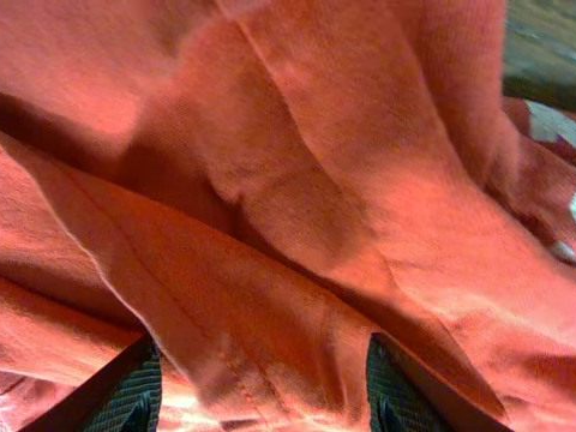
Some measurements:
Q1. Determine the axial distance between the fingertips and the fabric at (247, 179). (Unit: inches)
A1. Around 1.1 in

